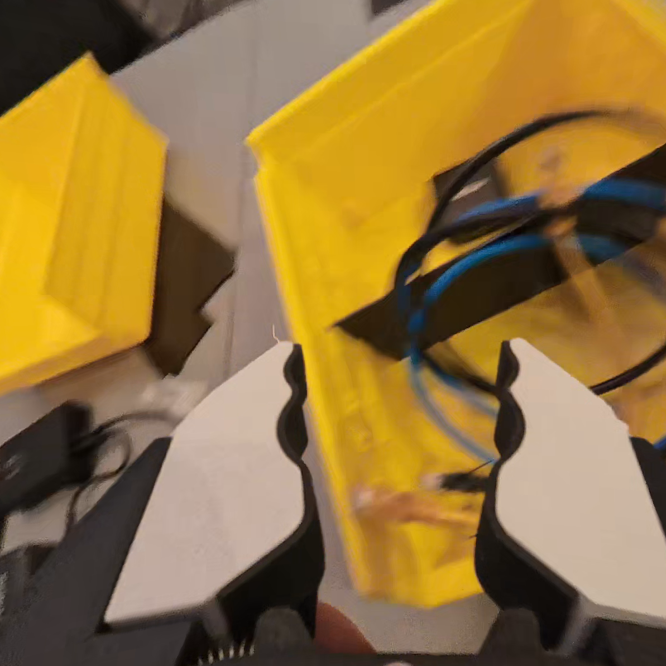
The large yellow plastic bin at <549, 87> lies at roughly thirty centimetres from the camera.
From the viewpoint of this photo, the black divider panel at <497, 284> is twenty-five centimetres away.
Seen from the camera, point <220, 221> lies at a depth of forty-nine centimetres.
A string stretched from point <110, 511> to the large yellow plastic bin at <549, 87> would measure thirty-five centimetres.
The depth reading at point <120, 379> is forty-eight centimetres.
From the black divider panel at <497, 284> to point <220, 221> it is thirty-three centimetres.
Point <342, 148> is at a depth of thirty-three centimetres.
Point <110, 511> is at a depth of eight centimetres.
